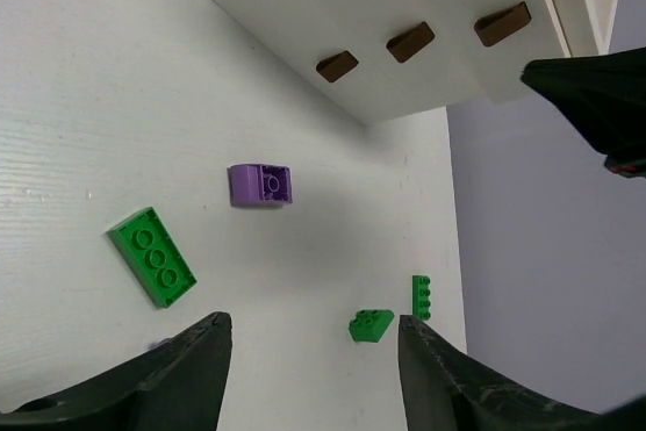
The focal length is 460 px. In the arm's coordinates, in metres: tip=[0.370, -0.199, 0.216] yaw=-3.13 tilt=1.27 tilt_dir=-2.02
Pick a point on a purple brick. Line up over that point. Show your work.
Purple brick: pixel (257, 184)
Going straight down, the gripper lands at: (47, 329)
Error right in the picture ≈ 0.140 m
Error up in the picture ≈ 0.121 m
Picture right, in the arm's axes = (cos(yaw), sin(yaw)) = (cos(-3.13), sin(-3.13)) = (-1.000, -0.012)
Picture up, in the arm's axes = (-sin(yaw), cos(yaw)) = (0.012, -1.000)
Move = error right * picture right + error up * picture up = 0.140 * (-1.000, -0.012) + 0.121 * (0.012, -1.000) = (-0.139, -0.123) m
Target = tip + move = (0.370, -0.199) + (-0.139, -0.123) = (0.231, -0.322) m
Length of the move = sqrt((-0.139)^2 + (-0.123)^2) = 0.186 m
Lined up already (within 0.02 m)? 0.186 >= 0.02, so no
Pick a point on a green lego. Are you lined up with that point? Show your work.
Green lego: pixel (141, 238)
Going straight down, the gripper lands at: (47, 329)
Error right in the picture ≈ 0.050 m
Error up in the picture ≈ 0.061 m
Picture right, in the arm's axes = (cos(yaw), sin(yaw)) = (cos(-3.13), sin(-3.13)) = (-1.000, -0.012)
Picture up, in the arm's axes = (-sin(yaw), cos(yaw)) = (0.012, -1.000)
Move = error right * picture right + error up * picture up = 0.050 * (-1.000, -0.012) + 0.061 * (0.012, -1.000) = (-0.049, -0.062) m
Target = tip + move = (0.370, -0.199) + (-0.049, -0.062) = (0.321, -0.261) m
Length of the move = sqrt((-0.049)^2 + (-0.062)^2) = 0.079 m
Lined up (within 0.02 m)? 0.079 >= 0.02, so no
